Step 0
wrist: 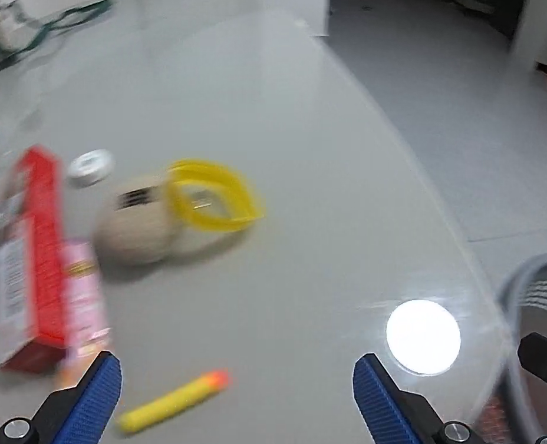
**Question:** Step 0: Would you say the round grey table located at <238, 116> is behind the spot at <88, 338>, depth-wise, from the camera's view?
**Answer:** yes

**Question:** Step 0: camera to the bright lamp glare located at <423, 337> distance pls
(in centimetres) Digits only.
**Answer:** 24.0

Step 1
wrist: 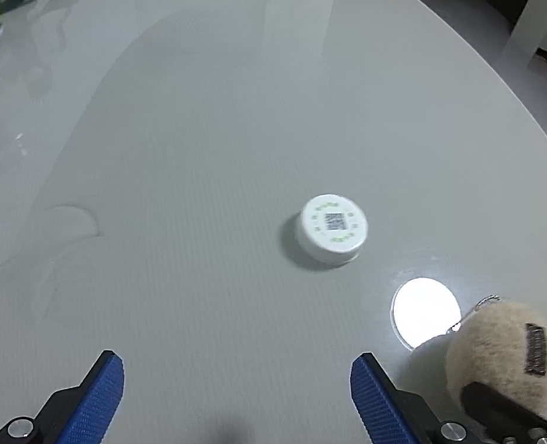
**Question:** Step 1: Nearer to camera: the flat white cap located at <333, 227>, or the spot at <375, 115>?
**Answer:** flat white cap located at <333, 227>

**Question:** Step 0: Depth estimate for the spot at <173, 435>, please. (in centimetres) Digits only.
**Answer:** 19.0

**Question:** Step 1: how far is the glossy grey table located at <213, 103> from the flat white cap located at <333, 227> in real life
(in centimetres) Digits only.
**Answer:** 13.4

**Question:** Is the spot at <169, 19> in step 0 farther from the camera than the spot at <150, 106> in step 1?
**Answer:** yes

